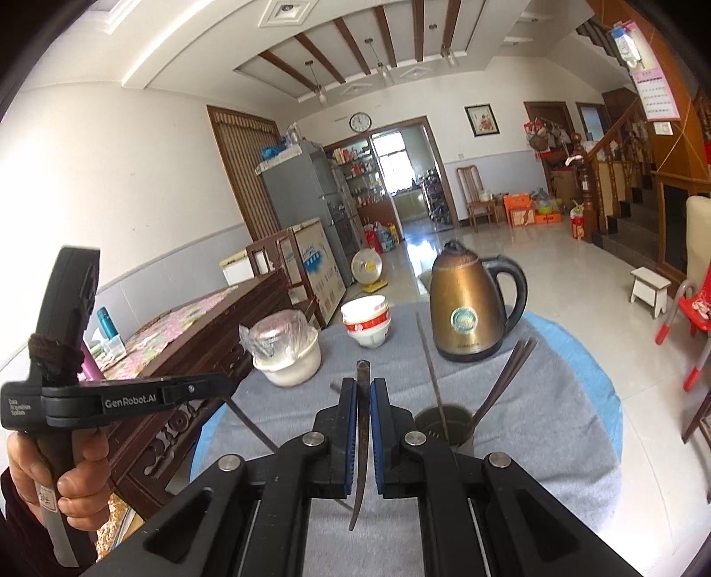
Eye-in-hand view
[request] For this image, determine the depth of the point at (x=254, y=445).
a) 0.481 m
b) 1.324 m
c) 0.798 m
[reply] a)
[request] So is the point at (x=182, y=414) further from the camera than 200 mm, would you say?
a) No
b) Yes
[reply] b)
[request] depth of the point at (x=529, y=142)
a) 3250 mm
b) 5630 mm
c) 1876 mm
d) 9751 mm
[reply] a)
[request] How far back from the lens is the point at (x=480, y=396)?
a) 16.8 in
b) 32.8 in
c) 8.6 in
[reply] a)
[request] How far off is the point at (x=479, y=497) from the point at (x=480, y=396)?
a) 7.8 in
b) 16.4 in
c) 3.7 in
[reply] b)
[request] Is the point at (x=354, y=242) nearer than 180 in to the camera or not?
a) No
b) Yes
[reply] b)
